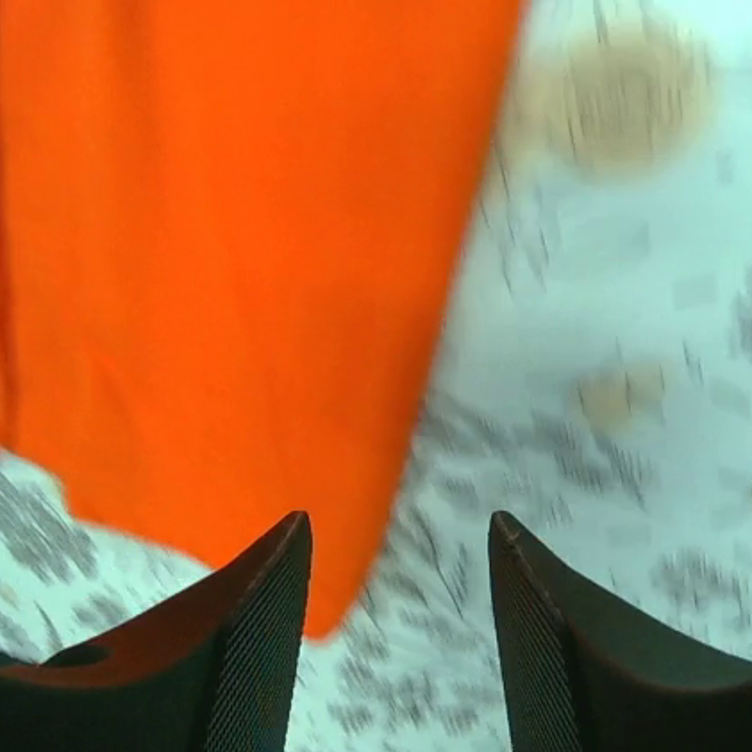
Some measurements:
1. What forward advance puts the fingertips level with the orange cloth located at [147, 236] in cm?
8.3 centimeters.
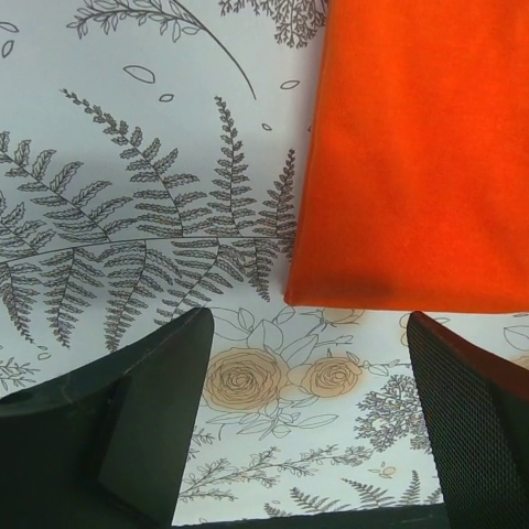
2. What forward advance puts the fingertips level with the orange cloth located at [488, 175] in cm?
3.5 centimeters.
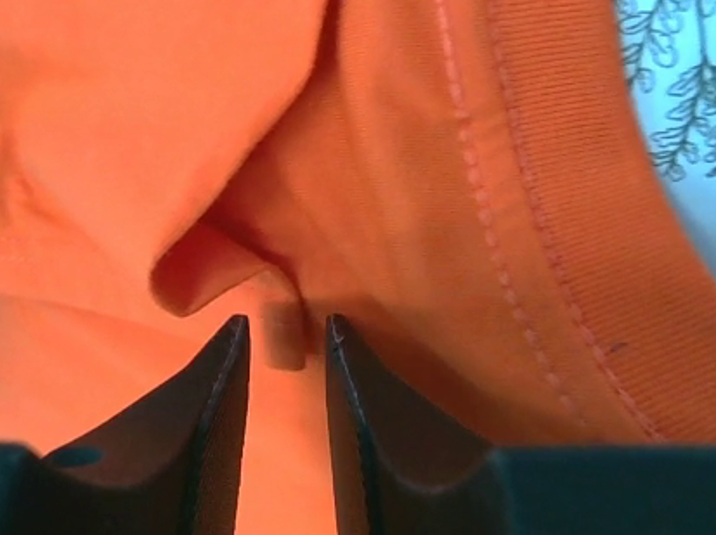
3. What forward advance puts the fingertips level with the orange cloth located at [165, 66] in cm?
5.1 centimeters.
